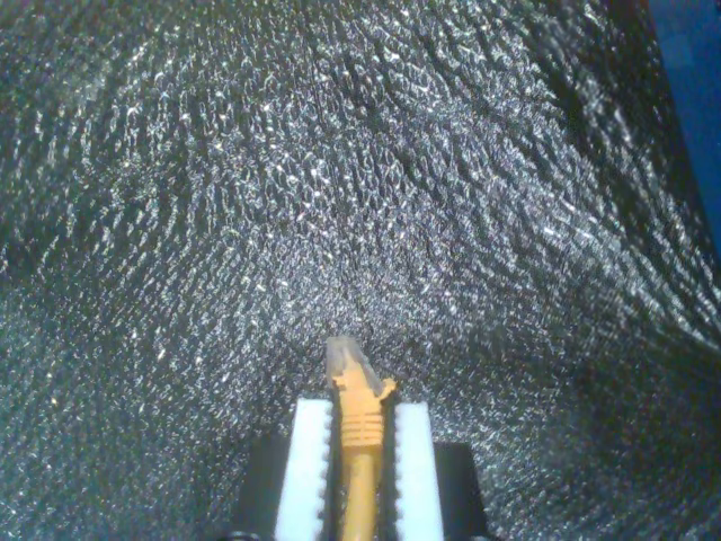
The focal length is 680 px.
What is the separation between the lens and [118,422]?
0.37m

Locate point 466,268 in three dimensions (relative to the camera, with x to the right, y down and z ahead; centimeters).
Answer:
(5.6, 0.1, 39.3)

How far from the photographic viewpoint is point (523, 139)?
413 mm

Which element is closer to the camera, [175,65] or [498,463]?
[498,463]

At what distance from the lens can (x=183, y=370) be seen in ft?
1.23

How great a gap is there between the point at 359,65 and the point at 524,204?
0.432 ft

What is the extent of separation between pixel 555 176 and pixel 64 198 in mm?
286

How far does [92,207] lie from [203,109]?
0.283 ft

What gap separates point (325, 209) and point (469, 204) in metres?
0.09

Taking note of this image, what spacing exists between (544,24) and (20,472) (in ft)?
1.30

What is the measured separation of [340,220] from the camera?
0.40 m

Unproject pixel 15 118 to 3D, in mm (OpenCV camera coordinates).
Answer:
(-209, -88, 409)

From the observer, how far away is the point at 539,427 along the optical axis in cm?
37.1

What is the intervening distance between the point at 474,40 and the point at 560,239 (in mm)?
136

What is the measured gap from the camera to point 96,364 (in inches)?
14.68

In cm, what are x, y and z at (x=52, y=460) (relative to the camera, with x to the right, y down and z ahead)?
(-16.5, 10.0, 36.0)

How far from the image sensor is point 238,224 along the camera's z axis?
39.5cm

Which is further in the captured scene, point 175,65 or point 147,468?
point 175,65

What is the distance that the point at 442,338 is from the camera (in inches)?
15.07

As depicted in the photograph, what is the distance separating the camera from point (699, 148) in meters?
0.42
